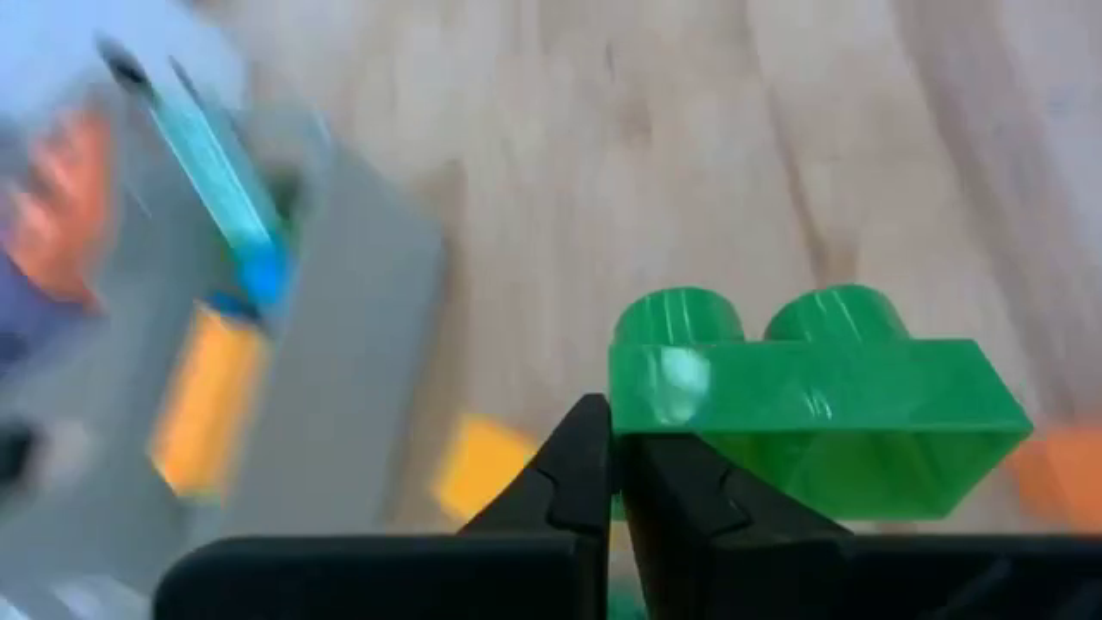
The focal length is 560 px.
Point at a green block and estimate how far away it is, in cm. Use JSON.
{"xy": [870, 415], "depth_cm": 8.7}
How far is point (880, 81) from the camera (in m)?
0.199
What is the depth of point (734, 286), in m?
0.201
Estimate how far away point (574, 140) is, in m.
0.251
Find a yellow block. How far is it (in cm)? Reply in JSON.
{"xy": [491, 450], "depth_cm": 19.0}
